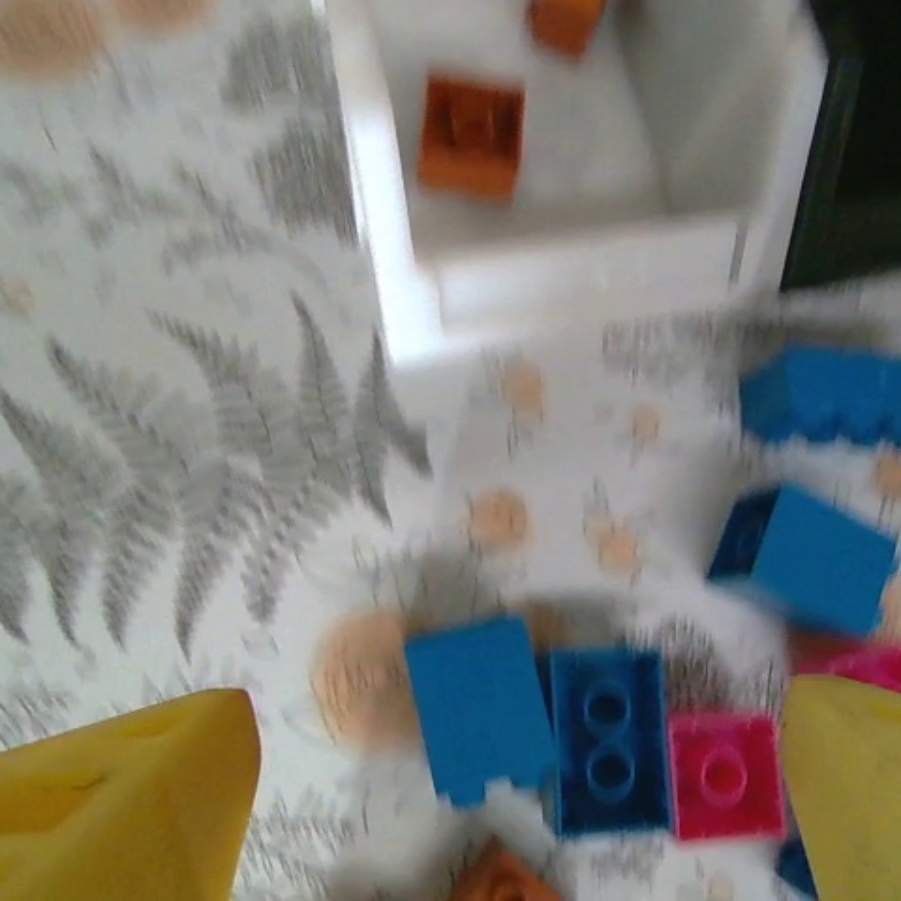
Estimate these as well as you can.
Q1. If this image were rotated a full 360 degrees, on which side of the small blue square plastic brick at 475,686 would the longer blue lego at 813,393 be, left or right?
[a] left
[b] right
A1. b

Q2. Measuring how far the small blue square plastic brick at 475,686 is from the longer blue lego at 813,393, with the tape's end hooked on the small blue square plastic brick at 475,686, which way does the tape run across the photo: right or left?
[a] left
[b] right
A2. b

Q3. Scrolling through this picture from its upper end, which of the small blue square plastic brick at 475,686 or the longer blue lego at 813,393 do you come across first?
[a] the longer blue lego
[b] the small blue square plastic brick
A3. a

